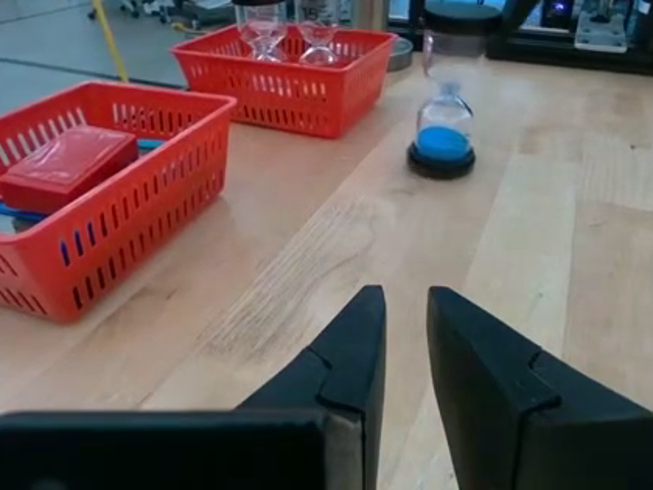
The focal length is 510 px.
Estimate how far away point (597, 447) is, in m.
0.04
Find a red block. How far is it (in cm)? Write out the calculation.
Pixel: (89, 153)
Edge pixels: (9, 204), (120, 132)
Size in pixels = √((120 − 9)² + (204 − 132)²) = 132 px
True size ≈ 6.3 cm
Depth = focal length × true size / size in pixels = 510 × 6.3 / 132 = 24.3 cm
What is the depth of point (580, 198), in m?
0.30
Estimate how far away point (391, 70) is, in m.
0.51
